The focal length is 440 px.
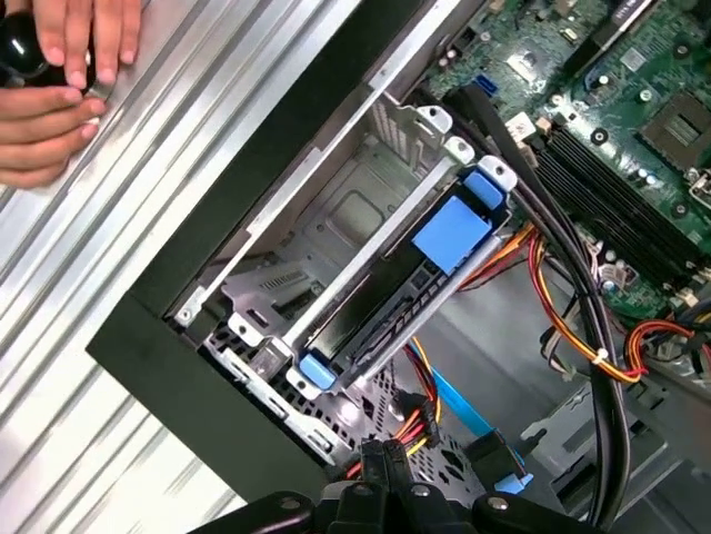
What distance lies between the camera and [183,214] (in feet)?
1.171

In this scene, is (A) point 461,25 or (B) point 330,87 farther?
(A) point 461,25

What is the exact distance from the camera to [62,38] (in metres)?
0.306

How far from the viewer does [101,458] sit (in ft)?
1.270

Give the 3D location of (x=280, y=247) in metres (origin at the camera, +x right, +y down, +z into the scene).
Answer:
(-0.059, -0.019, 0.345)

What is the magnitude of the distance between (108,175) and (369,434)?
0.977 feet

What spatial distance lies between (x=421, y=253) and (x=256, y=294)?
0.088 metres

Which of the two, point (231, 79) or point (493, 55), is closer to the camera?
point (493, 55)

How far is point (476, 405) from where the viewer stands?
34.6 centimetres

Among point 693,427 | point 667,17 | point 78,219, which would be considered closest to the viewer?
point 693,427

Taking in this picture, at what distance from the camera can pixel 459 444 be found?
340 mm

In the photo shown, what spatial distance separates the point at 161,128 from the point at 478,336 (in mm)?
302

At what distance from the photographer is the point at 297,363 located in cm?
19.7

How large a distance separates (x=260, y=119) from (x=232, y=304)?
0.201 meters

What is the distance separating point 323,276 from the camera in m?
0.345

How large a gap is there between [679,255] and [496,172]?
20.5cm

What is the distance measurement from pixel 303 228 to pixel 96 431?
26.1 centimetres

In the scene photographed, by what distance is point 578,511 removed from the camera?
0.293 m

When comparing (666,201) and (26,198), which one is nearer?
(666,201)

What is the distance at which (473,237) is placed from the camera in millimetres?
182

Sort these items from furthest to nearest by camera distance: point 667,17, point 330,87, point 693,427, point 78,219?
point 78,219 > point 667,17 > point 693,427 > point 330,87

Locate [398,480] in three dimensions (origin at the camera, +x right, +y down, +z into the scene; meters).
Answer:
(0.012, 0.059, 0.125)

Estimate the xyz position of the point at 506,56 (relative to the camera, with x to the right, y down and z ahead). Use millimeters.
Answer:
(104, -149, 302)
